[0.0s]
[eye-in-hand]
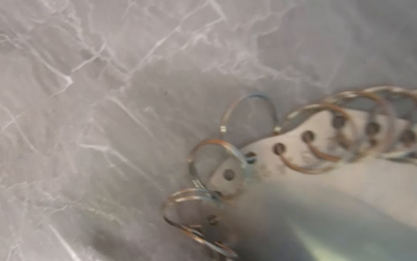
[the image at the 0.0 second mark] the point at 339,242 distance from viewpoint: 0.11 meters
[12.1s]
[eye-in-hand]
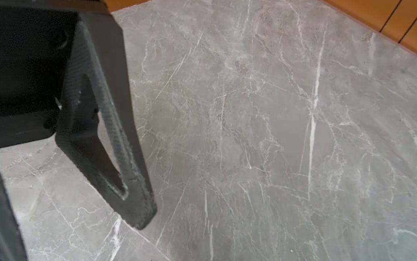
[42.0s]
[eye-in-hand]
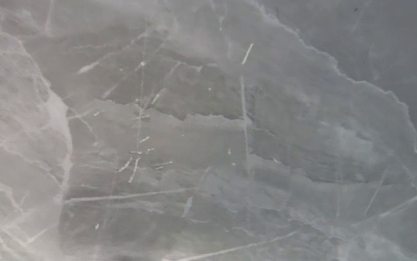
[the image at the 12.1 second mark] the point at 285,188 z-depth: 0.35 meters
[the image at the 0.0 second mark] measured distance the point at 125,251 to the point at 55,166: 0.05 meters
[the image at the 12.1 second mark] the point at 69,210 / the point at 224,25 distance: 0.44 meters
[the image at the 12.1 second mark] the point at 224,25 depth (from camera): 0.57 meters
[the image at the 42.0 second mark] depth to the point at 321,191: 0.17 meters
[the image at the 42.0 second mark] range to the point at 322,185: 0.18 meters
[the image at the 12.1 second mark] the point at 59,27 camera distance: 0.10 meters
